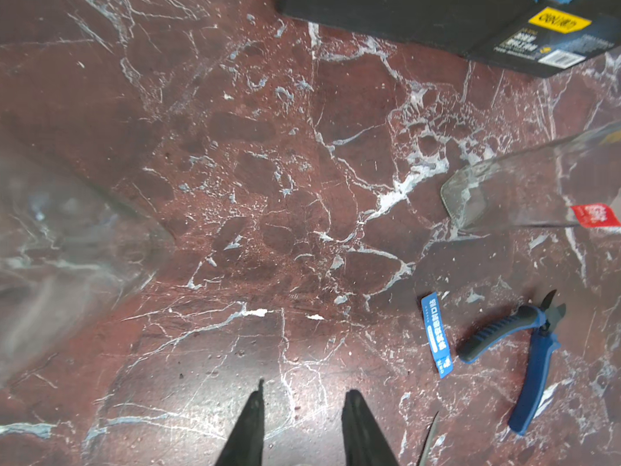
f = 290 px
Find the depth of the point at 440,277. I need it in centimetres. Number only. 30.4
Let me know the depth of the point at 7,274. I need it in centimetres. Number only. 18.9
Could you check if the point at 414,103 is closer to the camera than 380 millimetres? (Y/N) Y
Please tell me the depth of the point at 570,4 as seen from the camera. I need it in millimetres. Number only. 233
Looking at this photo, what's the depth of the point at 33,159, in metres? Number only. 0.195
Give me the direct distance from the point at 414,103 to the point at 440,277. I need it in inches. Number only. 6.6
